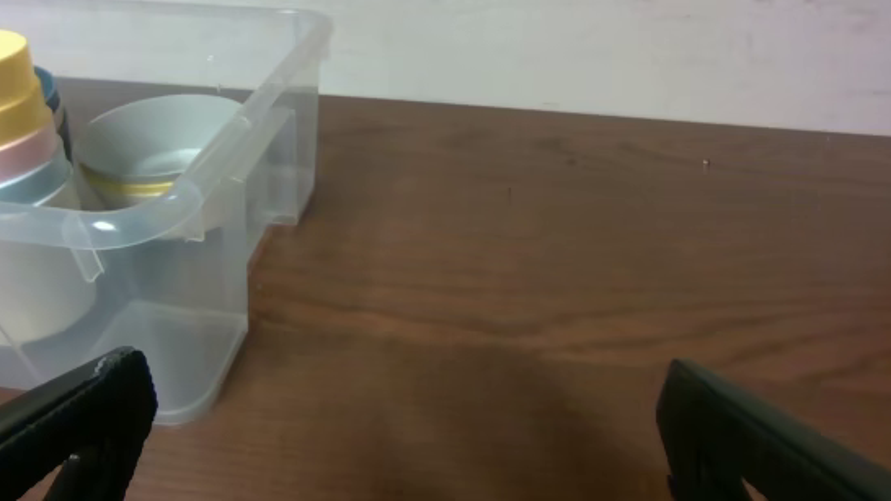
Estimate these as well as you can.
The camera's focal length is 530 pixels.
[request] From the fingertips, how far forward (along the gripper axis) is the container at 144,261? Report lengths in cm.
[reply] 9 cm
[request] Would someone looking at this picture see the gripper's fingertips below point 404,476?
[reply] no
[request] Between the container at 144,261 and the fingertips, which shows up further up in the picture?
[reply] the container at 144,261
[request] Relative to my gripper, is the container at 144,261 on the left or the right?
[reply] left
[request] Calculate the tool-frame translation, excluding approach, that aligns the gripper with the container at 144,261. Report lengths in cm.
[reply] left 9 cm and down 3 cm
